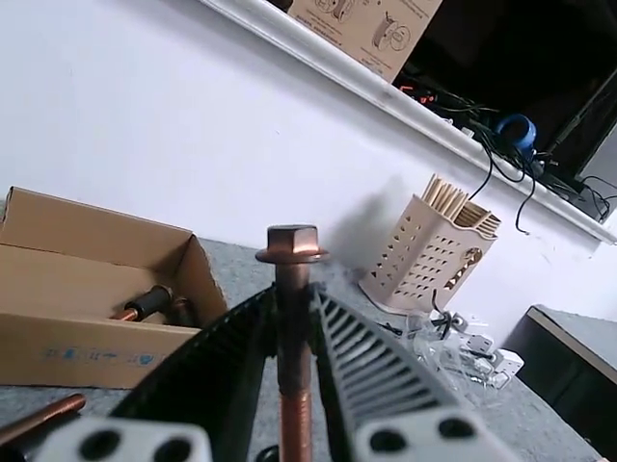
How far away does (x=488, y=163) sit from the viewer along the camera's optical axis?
0.70 meters

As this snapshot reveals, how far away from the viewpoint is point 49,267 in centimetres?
34.2

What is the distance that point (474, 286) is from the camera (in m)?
0.91

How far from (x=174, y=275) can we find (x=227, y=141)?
159 millimetres

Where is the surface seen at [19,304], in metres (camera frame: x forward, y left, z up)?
(0.294, 0.196, -0.050)

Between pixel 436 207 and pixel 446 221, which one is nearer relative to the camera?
pixel 446 221

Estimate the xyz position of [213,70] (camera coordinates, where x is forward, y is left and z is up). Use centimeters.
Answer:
(43.2, 9.5, 15.9)

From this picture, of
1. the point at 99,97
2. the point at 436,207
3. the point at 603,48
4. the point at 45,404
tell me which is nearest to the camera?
the point at 45,404

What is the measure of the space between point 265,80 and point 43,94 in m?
0.21

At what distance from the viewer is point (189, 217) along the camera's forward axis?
1.663 ft

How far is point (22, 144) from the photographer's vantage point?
384mm

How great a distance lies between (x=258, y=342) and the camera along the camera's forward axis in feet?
0.35

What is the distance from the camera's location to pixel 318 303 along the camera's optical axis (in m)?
0.11

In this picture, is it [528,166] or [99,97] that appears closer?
[99,97]

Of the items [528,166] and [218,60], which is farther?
[528,166]

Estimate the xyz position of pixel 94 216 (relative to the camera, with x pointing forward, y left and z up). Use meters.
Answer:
(0.357, 0.176, 0.012)

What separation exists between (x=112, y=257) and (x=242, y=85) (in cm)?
21.6

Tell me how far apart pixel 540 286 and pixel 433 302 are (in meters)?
0.58

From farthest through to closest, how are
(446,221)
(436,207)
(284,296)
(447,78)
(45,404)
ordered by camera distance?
(447,78) > (436,207) > (446,221) > (45,404) > (284,296)

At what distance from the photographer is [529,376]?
121.5 centimetres

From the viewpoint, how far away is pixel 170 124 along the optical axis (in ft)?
1.44

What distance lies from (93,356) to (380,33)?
48.0 cm

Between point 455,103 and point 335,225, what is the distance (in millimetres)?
297
